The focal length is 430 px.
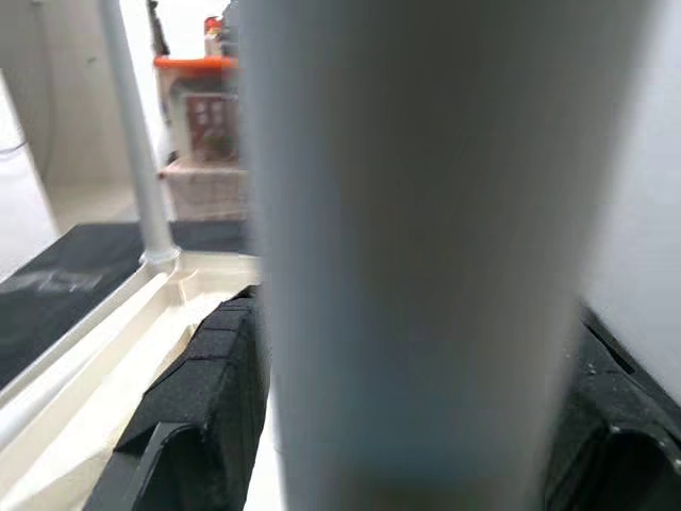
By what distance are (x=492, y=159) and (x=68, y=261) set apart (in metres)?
0.744

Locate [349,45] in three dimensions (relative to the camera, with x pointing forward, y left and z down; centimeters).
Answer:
(4.1, -0.1, -2.0)

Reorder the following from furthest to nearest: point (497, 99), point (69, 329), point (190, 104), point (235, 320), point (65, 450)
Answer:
1. point (190, 104)
2. point (69, 329)
3. point (65, 450)
4. point (235, 320)
5. point (497, 99)

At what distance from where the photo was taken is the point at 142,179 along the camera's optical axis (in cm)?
54.9

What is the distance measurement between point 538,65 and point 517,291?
0.026 meters

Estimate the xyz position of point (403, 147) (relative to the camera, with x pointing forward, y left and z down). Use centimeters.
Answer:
(4.5, -0.6, -1.1)

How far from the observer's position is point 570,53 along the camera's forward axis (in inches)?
1.65

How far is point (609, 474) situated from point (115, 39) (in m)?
0.567

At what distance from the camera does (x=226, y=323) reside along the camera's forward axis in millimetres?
80

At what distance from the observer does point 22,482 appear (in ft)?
1.075

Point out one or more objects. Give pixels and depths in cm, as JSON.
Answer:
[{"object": "leg", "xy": [415, 257], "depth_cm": 5.0}]

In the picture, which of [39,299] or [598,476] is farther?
[39,299]

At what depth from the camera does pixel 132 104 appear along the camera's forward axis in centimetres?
50.6

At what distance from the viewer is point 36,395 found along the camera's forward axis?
1.212 feet

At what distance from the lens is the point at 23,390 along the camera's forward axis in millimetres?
373

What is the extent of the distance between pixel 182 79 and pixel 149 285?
637 mm

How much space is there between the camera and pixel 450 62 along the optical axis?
0.041 m

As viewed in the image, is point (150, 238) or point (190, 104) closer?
point (150, 238)
